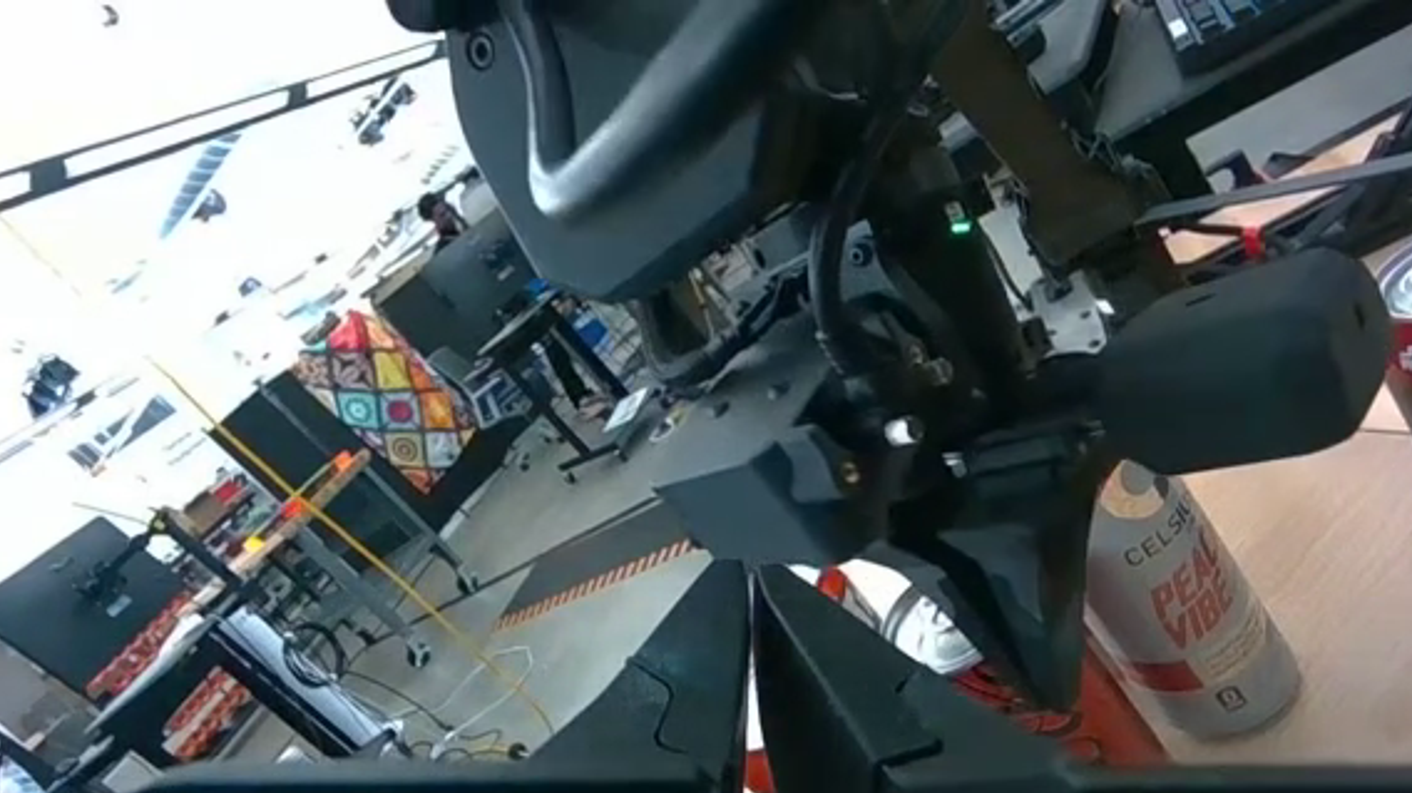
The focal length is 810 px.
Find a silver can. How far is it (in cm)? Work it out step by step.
Pixel: (1179, 620)
Opposite edges: (1110, 650), (1236, 566)
Apparent span = √((1236 - 1110)² + (650 - 566)²) = 151 px
Physical span ≈ 5.4 cm
Depth = focal length · physical span / apparent span = 810 · 5.4 / 151 = 29.0 cm
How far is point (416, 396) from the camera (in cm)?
523.7
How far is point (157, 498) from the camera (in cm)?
429.9
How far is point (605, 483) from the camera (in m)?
4.260
